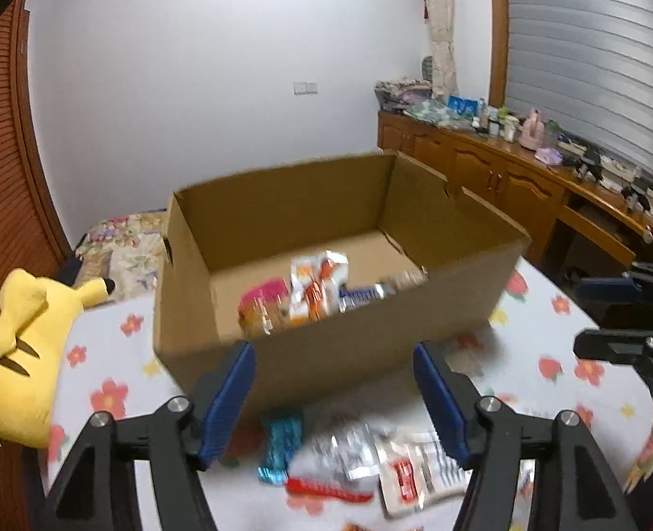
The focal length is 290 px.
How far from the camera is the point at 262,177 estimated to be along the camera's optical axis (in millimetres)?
338

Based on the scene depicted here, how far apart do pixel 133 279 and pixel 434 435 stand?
92.1 centimetres

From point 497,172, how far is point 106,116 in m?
2.324

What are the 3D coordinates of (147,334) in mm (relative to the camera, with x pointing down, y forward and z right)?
(80, 292, -211)

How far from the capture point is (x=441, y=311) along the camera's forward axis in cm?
21.8

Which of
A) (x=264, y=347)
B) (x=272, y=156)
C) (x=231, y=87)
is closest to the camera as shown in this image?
(x=264, y=347)

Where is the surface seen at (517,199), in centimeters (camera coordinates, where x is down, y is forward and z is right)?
(-32.4, 117.3, 92.3)

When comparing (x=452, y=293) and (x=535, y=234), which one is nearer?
(x=452, y=293)

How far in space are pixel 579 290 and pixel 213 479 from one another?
320 millimetres

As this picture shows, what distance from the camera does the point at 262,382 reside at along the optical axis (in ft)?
0.587

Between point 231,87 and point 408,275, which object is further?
point 231,87

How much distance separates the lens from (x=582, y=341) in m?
0.107

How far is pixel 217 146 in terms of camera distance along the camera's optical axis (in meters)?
1.773

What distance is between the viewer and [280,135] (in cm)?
190.7

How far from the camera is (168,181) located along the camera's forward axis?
1.754 metres

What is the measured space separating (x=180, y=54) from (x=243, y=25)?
1.439 feet

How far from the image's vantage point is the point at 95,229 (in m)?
1.002

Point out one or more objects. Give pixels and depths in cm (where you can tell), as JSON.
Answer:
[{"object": "yellow plush toy", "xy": [29, 348]}, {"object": "open cardboard box", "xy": [338, 334], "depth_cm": 17.5}, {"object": "flowered cloth", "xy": [552, 334], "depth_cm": 27.4}]
